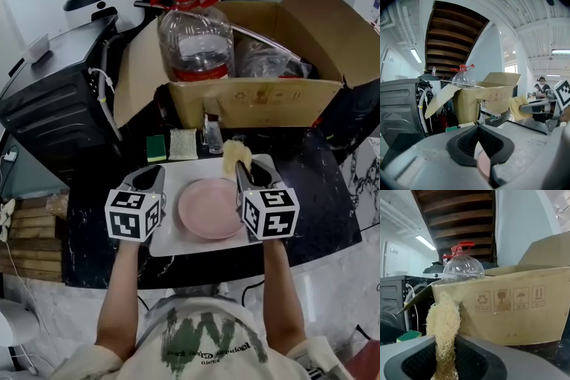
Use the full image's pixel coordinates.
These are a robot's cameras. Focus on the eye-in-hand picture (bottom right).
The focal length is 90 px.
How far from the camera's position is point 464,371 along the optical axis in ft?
0.258

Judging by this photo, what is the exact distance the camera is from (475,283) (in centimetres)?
29.4

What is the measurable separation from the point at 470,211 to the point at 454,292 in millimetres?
1677

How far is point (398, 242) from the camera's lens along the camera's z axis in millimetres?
2028

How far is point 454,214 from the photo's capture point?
1.414 metres

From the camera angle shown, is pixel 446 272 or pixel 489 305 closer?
pixel 489 305

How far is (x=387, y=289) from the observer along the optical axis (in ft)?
1.509

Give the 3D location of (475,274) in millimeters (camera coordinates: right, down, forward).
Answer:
(2, -54, 471)

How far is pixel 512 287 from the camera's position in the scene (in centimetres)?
28.6

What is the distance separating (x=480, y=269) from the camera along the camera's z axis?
20.11 inches

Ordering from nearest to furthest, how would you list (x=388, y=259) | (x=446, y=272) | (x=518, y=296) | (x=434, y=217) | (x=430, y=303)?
1. (x=518, y=296)
2. (x=446, y=272)
3. (x=430, y=303)
4. (x=434, y=217)
5. (x=388, y=259)

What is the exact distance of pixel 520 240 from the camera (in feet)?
3.157

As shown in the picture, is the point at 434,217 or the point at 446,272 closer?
the point at 446,272

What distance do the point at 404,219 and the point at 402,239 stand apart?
2.988 ft

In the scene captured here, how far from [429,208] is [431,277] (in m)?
1.217

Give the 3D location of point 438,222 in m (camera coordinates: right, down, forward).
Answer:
(-0.590, -1.163, 1.439)

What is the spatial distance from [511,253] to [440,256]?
1632 mm
